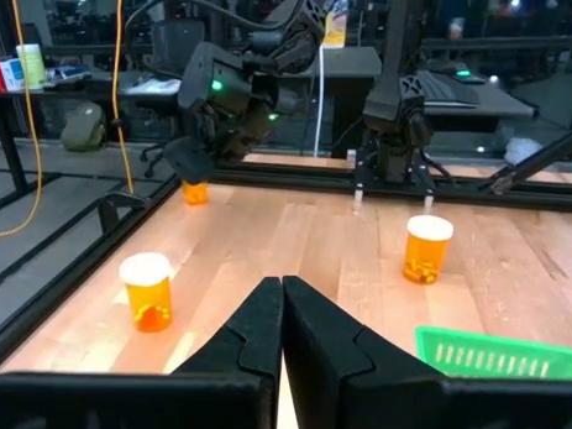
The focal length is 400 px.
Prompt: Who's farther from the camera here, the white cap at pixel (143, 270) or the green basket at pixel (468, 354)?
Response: white cap

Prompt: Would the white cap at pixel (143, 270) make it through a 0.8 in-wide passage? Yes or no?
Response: no

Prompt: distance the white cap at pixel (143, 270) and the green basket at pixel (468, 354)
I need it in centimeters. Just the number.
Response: 27.9

